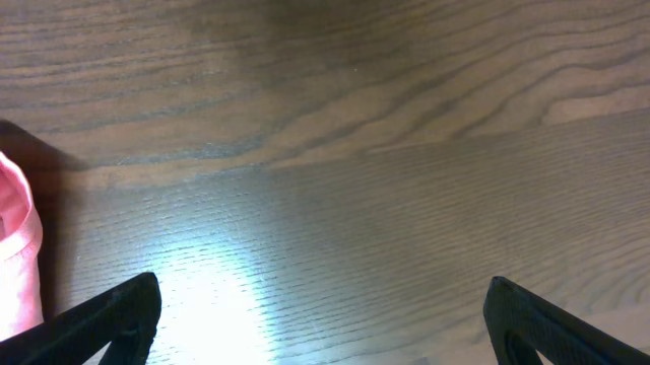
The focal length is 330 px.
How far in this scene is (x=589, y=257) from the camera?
28.9 centimetres

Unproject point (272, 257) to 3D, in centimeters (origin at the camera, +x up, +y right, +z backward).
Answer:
(-5.6, -3.7, -24.4)

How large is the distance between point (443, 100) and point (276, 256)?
0.170 m

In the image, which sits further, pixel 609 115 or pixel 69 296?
pixel 609 115

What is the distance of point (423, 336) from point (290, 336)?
0.111 metres

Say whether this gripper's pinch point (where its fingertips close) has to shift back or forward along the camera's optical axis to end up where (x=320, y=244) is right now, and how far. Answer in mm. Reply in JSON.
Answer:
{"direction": "forward", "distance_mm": 154}

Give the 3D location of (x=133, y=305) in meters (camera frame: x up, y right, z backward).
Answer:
(-0.031, -0.047, -0.082)

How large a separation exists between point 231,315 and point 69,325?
7.78 inches

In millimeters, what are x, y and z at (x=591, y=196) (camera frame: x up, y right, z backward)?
(-13, 231, -280)

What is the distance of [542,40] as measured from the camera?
0.824 ft

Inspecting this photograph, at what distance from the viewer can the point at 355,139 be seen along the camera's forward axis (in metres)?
0.241

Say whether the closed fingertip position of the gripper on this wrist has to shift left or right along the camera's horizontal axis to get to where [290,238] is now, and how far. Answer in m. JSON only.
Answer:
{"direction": "left", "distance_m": 0.023}

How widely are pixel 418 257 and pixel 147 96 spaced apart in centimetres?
22.9

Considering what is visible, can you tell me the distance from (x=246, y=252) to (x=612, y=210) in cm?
31.4

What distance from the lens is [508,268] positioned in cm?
27.7

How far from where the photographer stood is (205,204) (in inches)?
9.11

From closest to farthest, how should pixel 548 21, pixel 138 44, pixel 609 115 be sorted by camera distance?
1. pixel 138 44
2. pixel 548 21
3. pixel 609 115

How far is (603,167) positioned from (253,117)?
0.962ft

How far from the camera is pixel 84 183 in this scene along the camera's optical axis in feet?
0.713

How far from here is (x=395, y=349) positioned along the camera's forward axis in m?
0.272

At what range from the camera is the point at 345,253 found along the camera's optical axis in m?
0.253

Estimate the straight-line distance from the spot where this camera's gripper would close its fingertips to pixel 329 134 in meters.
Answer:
0.158

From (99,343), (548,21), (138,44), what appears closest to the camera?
(99,343)

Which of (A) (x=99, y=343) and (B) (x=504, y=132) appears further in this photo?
(B) (x=504, y=132)

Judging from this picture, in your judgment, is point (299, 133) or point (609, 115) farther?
point (609, 115)

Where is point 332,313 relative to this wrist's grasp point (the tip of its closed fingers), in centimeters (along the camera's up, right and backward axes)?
(-6.9, 0.8, -16.3)

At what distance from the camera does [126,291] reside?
3.14 inches
